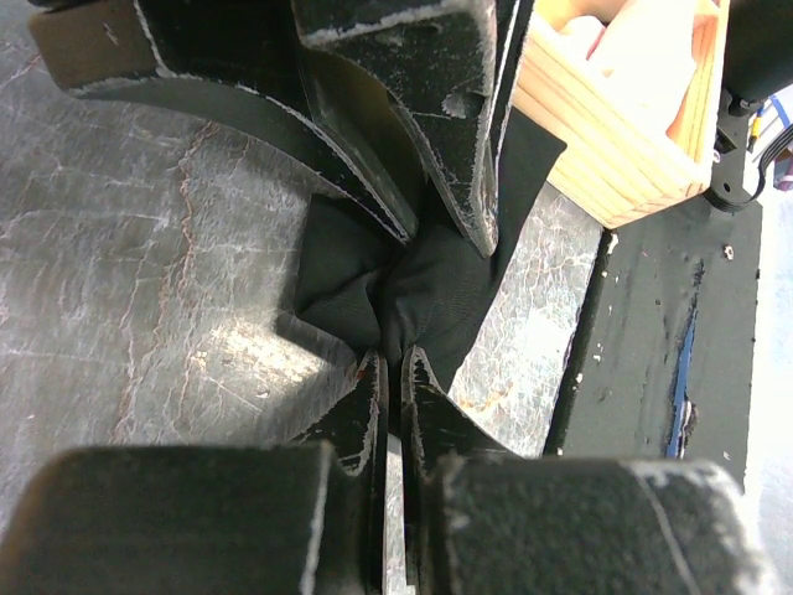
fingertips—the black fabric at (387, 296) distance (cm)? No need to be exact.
2cm

